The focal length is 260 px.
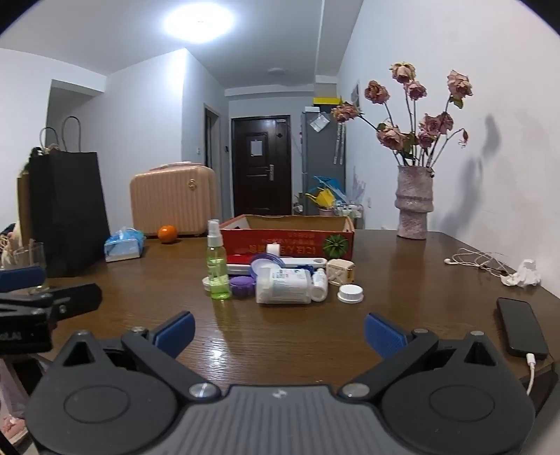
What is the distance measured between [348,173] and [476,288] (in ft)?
9.167

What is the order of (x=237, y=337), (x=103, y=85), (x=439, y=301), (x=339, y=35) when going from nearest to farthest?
(x=237, y=337), (x=439, y=301), (x=339, y=35), (x=103, y=85)

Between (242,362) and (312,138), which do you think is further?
(312,138)

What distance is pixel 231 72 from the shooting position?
345.8 centimetres

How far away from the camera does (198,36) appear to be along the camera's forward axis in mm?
2190

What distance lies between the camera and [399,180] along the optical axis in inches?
30.48

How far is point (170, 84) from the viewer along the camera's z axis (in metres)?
2.543

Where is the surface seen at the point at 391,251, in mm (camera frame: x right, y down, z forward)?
(298, 2, 662)

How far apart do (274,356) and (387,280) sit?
299 mm

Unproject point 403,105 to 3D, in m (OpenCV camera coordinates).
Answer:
(0.690, -0.820, 1.188)

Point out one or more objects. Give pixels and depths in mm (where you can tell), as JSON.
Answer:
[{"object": "red cardboard box", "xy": [287, 241], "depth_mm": 588}, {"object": "white cap", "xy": [351, 293], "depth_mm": 396}, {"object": "green spray bottle", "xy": [217, 267], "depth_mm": 402}, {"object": "phone", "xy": [521, 327]}, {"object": "purple jar", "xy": [243, 285], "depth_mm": 430}, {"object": "cream cube", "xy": [340, 271], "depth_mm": 452}]

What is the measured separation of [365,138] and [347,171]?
100.5cm

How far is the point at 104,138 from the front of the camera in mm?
2741

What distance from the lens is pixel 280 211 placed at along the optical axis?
5146mm

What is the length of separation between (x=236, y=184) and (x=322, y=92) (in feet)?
8.035

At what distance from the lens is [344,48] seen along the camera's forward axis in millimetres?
2391

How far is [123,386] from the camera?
53 mm

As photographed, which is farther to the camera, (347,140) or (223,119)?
(223,119)
